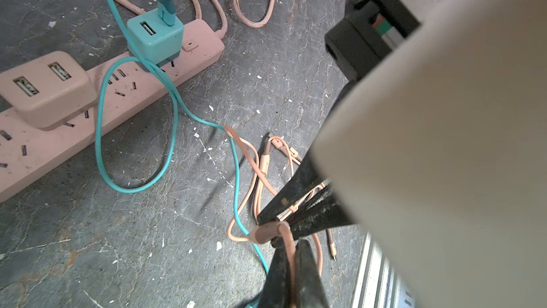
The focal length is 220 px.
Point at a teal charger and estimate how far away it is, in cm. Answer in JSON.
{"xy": [157, 39], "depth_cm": 18.8}
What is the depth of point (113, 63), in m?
0.204
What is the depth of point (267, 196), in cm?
27.8
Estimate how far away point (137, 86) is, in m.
0.211
